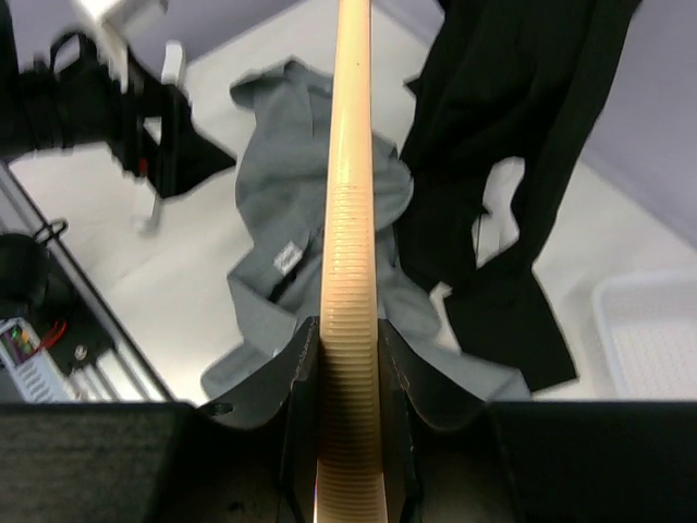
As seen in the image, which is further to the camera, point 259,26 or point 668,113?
point 259,26

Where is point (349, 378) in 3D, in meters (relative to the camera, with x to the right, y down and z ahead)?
(-0.001, 0.029, 0.111)

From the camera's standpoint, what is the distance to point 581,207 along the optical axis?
0.665m

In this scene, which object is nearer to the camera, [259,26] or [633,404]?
[633,404]

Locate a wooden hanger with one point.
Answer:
[354,163]

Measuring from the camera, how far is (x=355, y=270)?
12.1 centimetres

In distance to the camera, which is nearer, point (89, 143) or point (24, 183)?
point (89, 143)

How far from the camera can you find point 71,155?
26.29 inches

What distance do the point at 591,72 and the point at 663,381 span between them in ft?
1.579

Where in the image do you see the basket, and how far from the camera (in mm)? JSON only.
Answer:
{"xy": [655, 338], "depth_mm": 586}

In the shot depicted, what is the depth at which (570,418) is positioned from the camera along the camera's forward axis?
3.3 centimetres

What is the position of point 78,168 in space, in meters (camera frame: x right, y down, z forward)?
(-0.427, -0.153, 0.658)

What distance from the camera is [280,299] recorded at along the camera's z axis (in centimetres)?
52.3

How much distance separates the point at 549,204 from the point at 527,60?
11.6cm

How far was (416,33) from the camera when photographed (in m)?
0.803

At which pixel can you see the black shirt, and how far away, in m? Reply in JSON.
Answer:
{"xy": [512, 141], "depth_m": 0.407}

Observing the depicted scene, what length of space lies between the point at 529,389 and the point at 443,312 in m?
0.146

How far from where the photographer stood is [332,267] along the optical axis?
0.120 m

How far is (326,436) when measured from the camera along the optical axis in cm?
10.7

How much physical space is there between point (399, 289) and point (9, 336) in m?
0.520
